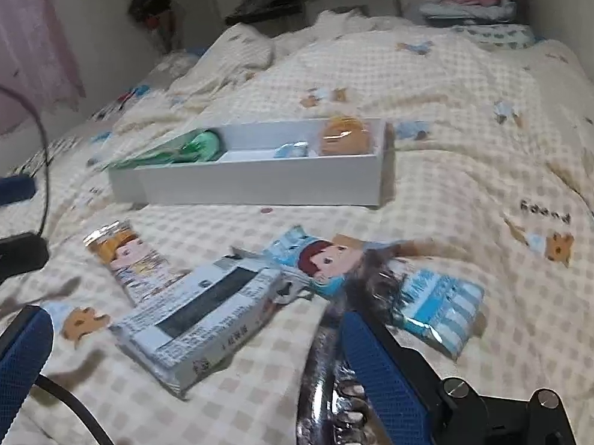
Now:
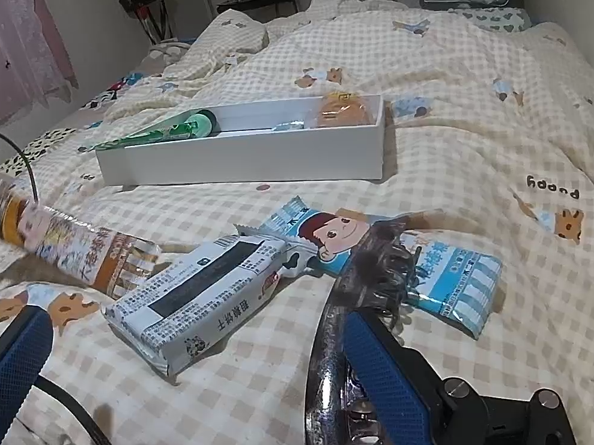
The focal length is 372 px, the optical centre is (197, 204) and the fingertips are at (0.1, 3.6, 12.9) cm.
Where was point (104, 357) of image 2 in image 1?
[118, 370]
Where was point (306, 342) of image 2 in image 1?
[299, 360]
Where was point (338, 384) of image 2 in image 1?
[325, 396]
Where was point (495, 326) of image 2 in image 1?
[473, 348]
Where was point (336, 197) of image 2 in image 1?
[335, 223]
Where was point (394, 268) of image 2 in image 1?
[381, 294]
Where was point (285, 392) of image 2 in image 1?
[280, 403]
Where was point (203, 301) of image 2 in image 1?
[208, 325]
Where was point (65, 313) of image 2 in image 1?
[79, 327]
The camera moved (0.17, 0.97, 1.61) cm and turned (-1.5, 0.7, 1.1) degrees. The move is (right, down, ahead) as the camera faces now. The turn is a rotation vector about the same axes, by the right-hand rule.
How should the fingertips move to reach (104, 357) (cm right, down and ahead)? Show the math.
In image 1: (118, 370)
Lens distortion: large, but it has little effect on this depth
With the camera's turn undone = (118, 370) rotated by (1.5, -0.7, -1.1) degrees = (117, 360)
Parallax in x = 117 - 104 = 13 px
Pixels from centre = 117 - 197 = -80 px
Depth = (focal length · move right - pixels from centre · move ahead) / parallax = (372 · 0.17 - (-80) · 1.61) / 13 = (63.24 - (-128.8)) / 13 = 192.04 / 13 = 14.8 cm
Right of the camera ≈ -4.0 cm
Down from the camera ≈ 6.6 cm
From the fingertips = (right, down, depth) - fingertips = (-4.0, 6.6, 14.8) - (0.1, 3.6, 12.9) = (-4.1, 3.0, 1.9) cm
If I closed now, would that point be between the fingertips? no
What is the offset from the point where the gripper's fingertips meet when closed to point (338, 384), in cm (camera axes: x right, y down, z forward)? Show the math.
In image 1: (325, 396)
Lens distortion: too large to triangulate
Depth ≈ 10.1 cm
Right of the camera ≈ 4.4 cm
Down from the camera ≈ 5.7 cm
From the fingertips = (right, down, depth) - fingertips = (4.4, 5.7, 10.1) - (0.1, 3.6, 12.9) = (4.3, 2.1, -2.8) cm
If I closed now, would that point be between the fingertips? maybe
